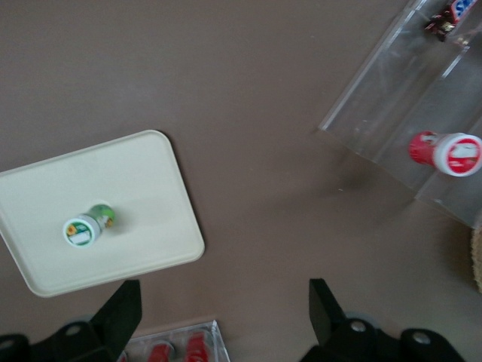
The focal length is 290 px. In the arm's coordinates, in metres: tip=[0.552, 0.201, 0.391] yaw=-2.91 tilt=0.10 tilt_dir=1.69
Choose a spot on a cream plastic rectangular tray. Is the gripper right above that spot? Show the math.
Cream plastic rectangular tray: pixel (131, 173)
Going straight down, the gripper lands at: (242, 161)
Offset right in the image: about -0.211 m
Offset up in the image: about -0.021 m
Image right, in the arm's axes = (cos(yaw), sin(yaw)) = (cos(-2.91), sin(-2.91)) = (-0.973, -0.230)
Image up, in the arm's axes = (-sin(yaw), cos(yaw)) = (0.230, -0.973)
Move = offset right * image right + offset up * image up = -0.211 * (-0.973, -0.230) + (-0.021) * (0.230, -0.973) = (0.200, 0.069) m
New position = tip + move = (0.552, 0.201) + (0.200, 0.069) = (0.752, 0.270) m
Length of the move = sqrt(0.200^2 + 0.069^2) = 0.212 m
Lined up (within 0.02 m)? 0.212 >= 0.02, so no
